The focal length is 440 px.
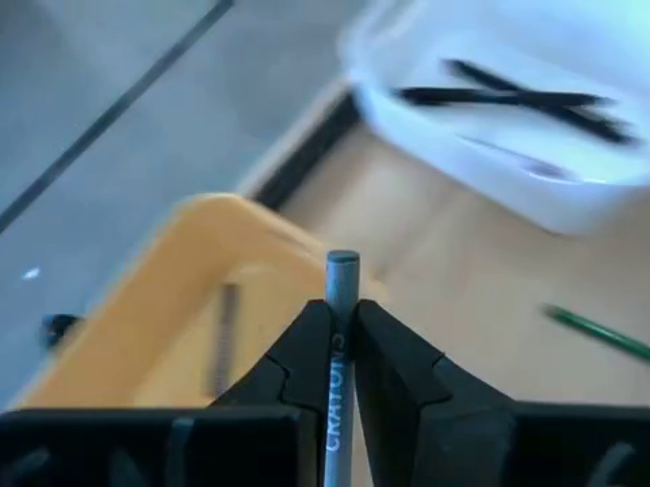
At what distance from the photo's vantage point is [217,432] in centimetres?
3.4

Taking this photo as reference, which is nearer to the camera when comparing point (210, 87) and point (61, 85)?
point (210, 87)

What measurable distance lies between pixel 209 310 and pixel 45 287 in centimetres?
139.2

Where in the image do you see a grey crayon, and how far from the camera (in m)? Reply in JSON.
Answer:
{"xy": [341, 290], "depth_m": 0.099}

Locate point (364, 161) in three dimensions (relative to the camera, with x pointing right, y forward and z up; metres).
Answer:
(0.031, 0.350, 0.065)

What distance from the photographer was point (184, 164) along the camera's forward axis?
59.37 inches

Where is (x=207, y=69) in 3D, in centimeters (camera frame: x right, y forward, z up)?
(-45.4, 167.4, 67.2)

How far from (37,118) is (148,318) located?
1.907 meters

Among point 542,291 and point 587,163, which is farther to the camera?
point 587,163

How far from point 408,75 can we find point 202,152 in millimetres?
1267

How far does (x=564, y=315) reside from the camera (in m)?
0.278

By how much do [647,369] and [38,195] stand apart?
1.853m

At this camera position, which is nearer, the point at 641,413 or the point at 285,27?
the point at 641,413

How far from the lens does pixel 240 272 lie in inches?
12.89

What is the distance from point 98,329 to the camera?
281 mm

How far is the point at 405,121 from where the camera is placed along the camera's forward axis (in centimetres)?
30.1

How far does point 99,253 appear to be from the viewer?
1.425 m

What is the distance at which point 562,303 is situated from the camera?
0.281 meters
